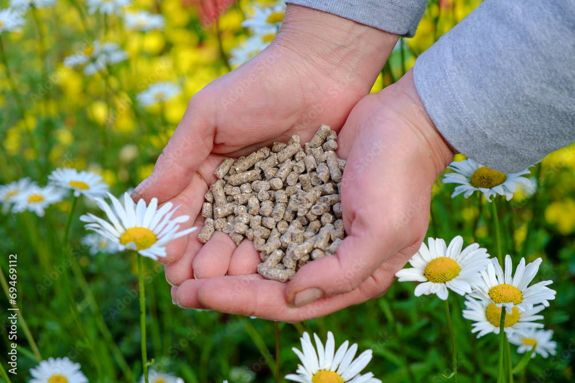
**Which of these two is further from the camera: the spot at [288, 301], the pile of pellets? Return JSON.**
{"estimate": "pile of pellets"}

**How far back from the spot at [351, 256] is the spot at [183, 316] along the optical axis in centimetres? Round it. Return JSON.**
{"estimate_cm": 19}

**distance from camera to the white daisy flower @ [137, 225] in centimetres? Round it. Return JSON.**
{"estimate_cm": 35}

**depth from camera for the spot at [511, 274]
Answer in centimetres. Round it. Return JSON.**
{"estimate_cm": 35}

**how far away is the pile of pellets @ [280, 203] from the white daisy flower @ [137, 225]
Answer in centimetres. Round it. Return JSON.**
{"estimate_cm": 11}

